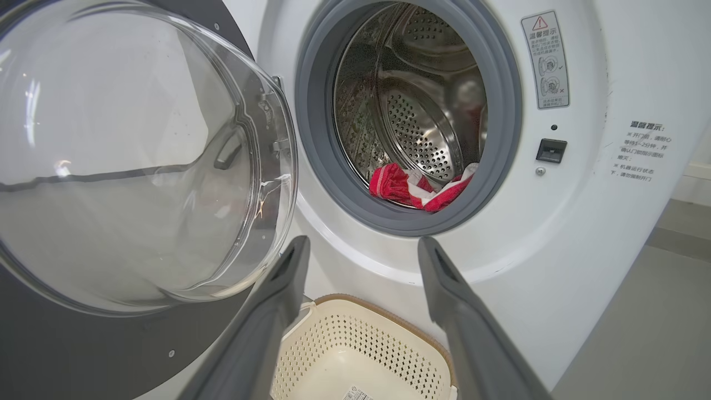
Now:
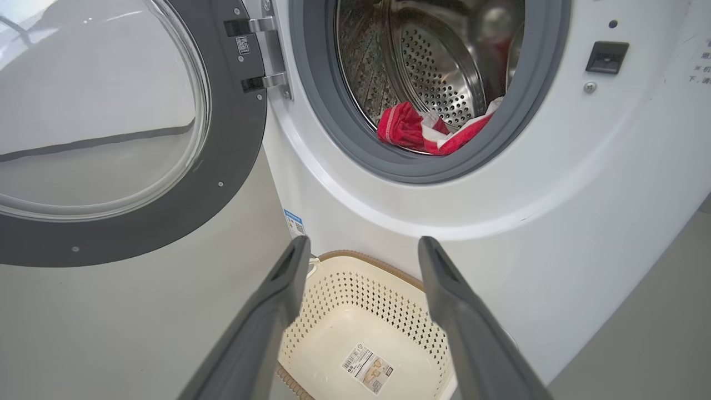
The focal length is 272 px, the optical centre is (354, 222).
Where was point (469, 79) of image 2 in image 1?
[446, 137]
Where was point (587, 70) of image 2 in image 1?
[537, 159]
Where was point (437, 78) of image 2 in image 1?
[420, 135]
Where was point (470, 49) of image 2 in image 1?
[446, 113]
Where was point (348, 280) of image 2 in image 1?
[341, 322]
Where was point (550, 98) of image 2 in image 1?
[511, 177]
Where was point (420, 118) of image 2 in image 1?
[406, 175]
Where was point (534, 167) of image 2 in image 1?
[503, 228]
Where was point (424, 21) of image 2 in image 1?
[407, 88]
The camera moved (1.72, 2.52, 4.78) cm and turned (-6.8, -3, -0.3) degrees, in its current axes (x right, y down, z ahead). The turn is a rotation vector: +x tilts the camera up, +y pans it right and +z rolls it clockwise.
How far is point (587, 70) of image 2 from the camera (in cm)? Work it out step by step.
In image 1: (537, 159)
Lens distortion: too large to triangulate
Depth by eye ≈ 20.6 cm
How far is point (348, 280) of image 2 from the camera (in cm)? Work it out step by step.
In image 1: (341, 322)
Lens distortion: small
With the camera's turn undone = (341, 322) rotated by (6.8, 3, 0.3) degrees = (355, 287)
Disparity in x = 355 − 348 = 7 px, too small to triangulate
Depth by eye ≈ 55.4 cm
